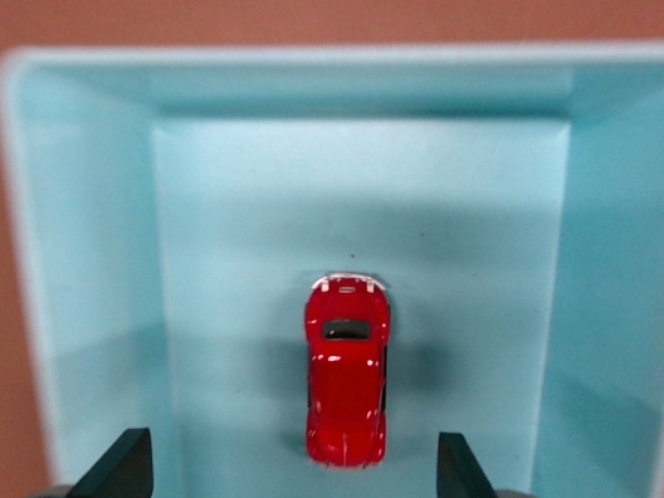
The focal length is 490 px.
### distance from the red beetle toy located at (x=347, y=371) to the surface at (x=401, y=487)?
A) 0.108 m B) 0.073 m
A

### So how far away from us is the red beetle toy located at (x=347, y=371) in this picture?
A) 0.244 m B) 0.491 m
A

### Please tell me the depth of the surface at (x=421, y=332) as seen from the camera.
A) 0.065 m B) 0.277 m C) 0.135 m D) 0.570 m
B

### What is the distance between the camera and the surface at (x=238, y=234)?
A) 0.272 m B) 0.514 m
A

### What's the distance from my viewpoint to the surface at (x=40, y=447)?
A) 0.306 m B) 0.577 m
A

### Let me check the distance from the surface at (x=398, y=279) to the surface at (x=238, y=234).
A) 0.443 m B) 0.202 m C) 0.093 m
C

### From where the camera sits, does the surface at (x=401, y=487) lie nearer than the surface at (x=499, y=127)?
A) Yes B) No
B

### Please estimate how far the surface at (x=93, y=112) lies from the surface at (x=499, y=127).
A) 0.105 m B) 0.194 m C) 0.359 m
B

